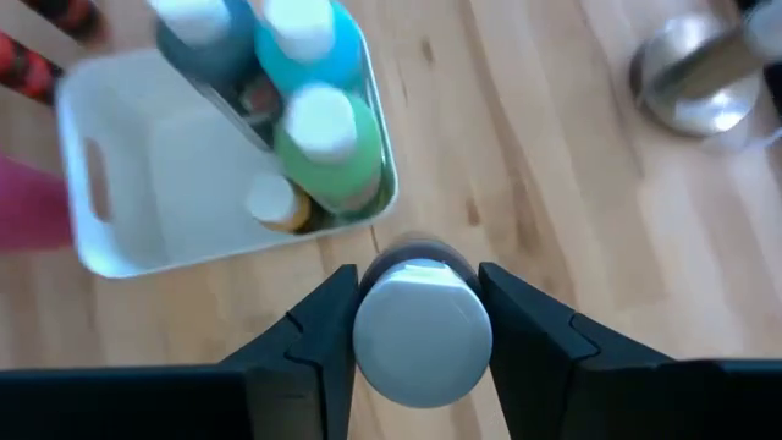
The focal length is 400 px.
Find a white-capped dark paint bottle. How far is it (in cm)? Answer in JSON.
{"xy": [422, 320], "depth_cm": 8.0}
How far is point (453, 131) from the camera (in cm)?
33.1
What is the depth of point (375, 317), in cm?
8.0
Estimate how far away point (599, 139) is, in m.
0.332
